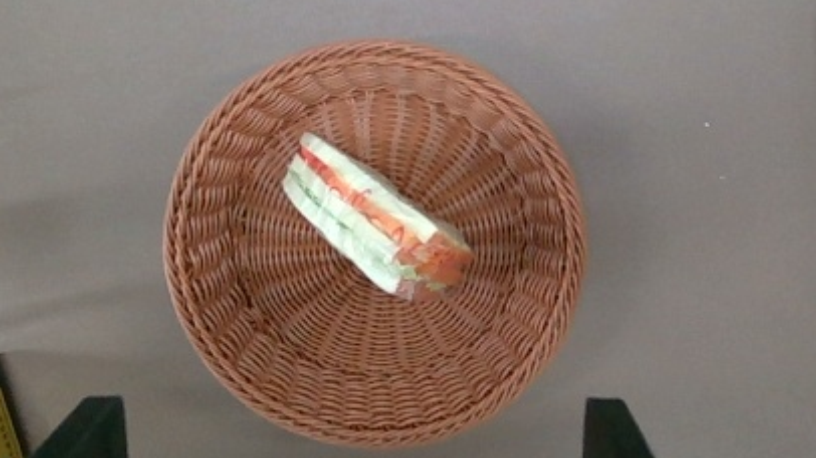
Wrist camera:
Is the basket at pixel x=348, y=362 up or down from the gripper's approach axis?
down

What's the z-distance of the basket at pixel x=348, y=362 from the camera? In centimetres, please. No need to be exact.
60 centimetres

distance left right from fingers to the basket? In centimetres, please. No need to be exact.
left 4 centimetres

